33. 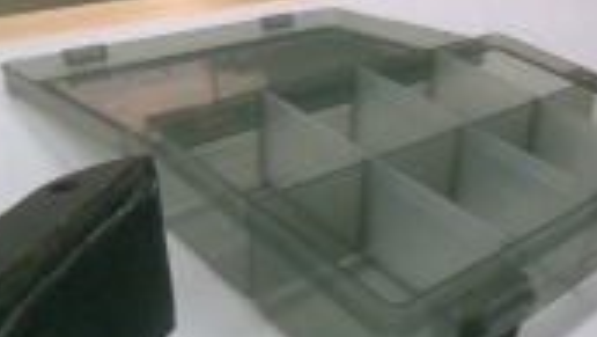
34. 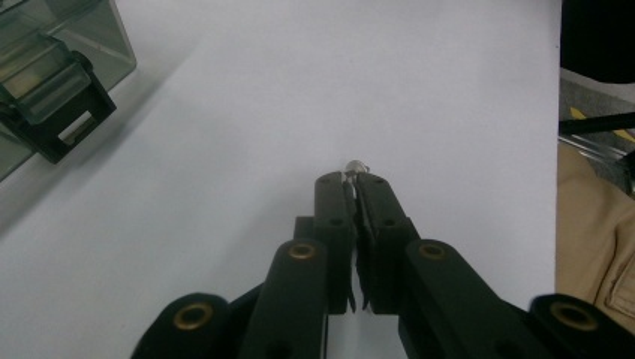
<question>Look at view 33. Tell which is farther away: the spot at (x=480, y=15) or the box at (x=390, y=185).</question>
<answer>The spot at (x=480, y=15)</answer>
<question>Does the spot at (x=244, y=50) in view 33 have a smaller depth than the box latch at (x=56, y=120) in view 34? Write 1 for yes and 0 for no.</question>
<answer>0</answer>
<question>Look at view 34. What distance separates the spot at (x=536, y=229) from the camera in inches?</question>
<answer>~5.0 in</answer>
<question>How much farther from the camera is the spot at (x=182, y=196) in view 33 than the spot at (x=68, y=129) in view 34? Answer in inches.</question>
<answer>7.0 in</answer>
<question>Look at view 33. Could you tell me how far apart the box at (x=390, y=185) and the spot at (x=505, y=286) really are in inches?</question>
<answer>~2.2 in</answer>
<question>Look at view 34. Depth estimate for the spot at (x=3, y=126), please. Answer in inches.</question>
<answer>~3.5 in</answer>
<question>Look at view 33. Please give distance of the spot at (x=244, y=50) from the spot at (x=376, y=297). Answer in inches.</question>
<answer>~10.4 in</answer>
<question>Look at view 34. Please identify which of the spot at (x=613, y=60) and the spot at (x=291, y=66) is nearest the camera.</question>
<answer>The spot at (x=291, y=66)</answer>
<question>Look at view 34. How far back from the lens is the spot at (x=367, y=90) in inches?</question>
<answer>~5.8 in</answer>
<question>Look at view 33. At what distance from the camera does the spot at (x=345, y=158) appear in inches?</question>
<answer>~10.6 in</answer>
